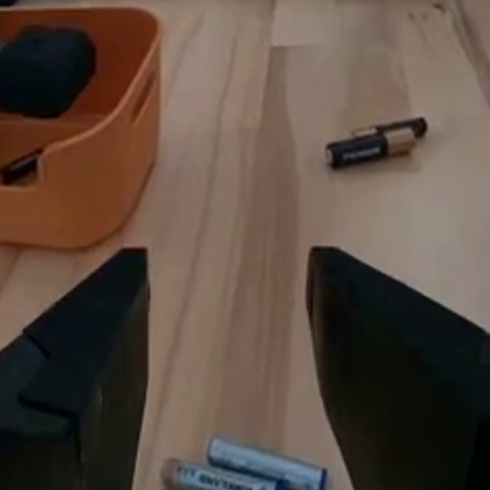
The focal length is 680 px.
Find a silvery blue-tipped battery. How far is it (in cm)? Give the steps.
Location: (303, 476)
Endpoints: (206, 450), (326, 485)
Apparent span = √((326 - 206)² + (485 - 450)²) = 125 px
True span ≈ 4.4 cm
Distance from the camera = focal length · true span / apparent span = 680 · 4.4 / 125 = 23.9 cm
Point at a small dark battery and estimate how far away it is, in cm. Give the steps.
Location: (357, 151)
Endpoints: (329, 158), (416, 136)
Apparent span = √((416 - 329)² + (158 - 136)²) = 90 px
True span ≈ 5.1 cm
Distance from the camera = focal length · true span / apparent span = 680 · 5.1 / 90 = 38.5 cm
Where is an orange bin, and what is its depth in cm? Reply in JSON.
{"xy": [69, 205], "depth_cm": 32.3}
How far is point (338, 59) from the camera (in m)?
0.476
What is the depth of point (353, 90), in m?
0.441
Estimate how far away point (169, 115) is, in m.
0.449
